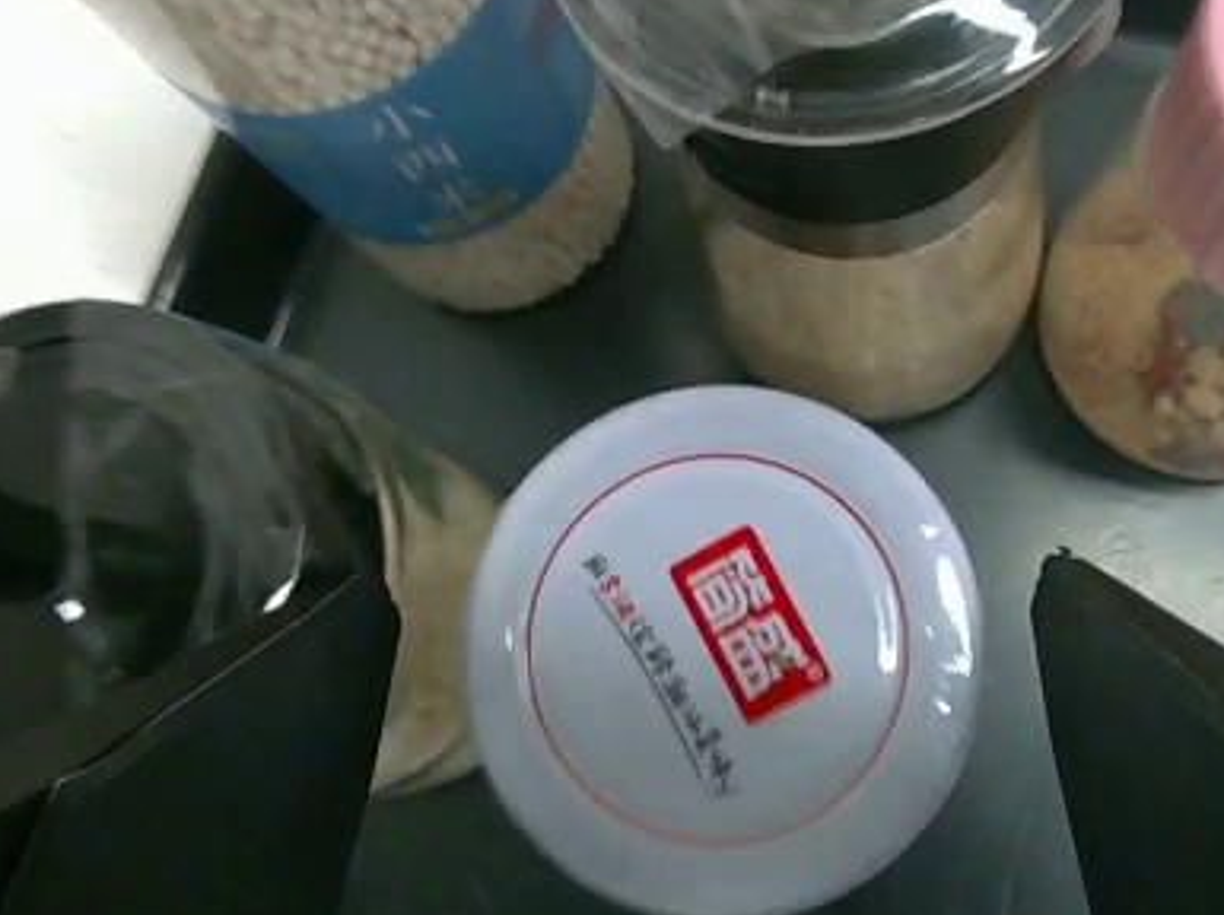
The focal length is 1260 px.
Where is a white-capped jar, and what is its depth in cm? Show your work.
Location: (723, 662)
Edges: (468, 656), (977, 656)
Apparent size = 977 - 468 = 509 px
True size ≈ 5.9 cm
Depth = focal length * true size / apparent size = 1260 * 5.9 / 509 = 14.6 cm
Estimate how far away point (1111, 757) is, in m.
0.117
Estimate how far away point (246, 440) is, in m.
0.141
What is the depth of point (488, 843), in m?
0.234
